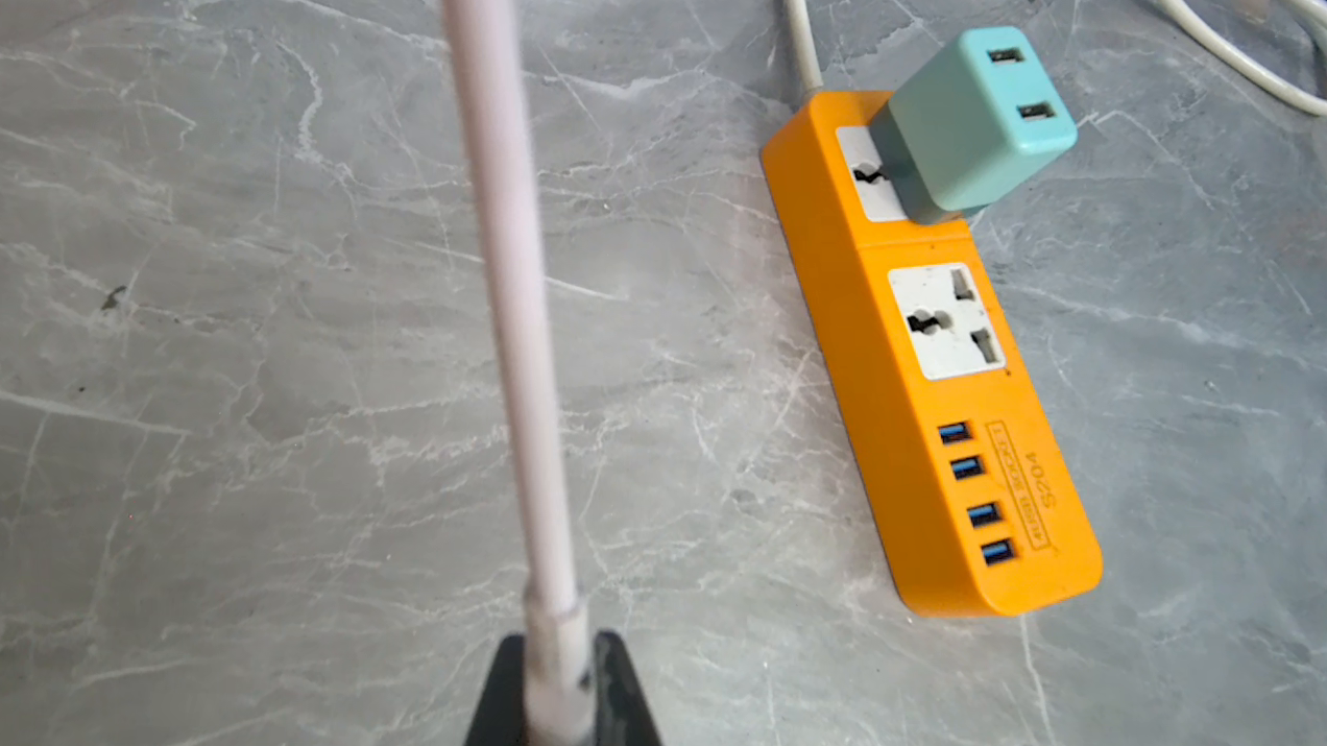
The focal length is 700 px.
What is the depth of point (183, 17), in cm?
22.1
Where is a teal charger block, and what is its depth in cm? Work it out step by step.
Location: (972, 124)
Opposite edges: (928, 61), (1007, 193)
Span in pixels = sqrt((1007 - 928)**2 + (193 - 61)**2) = 154 px
Real span ~ 4.3 cm
Depth = focal length * real span / span in pixels = 700 * 4.3 / 154 = 19.5 cm
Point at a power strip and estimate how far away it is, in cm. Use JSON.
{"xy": [986, 529], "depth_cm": 19.7}
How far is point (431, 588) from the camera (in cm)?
18.0
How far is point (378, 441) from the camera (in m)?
0.189
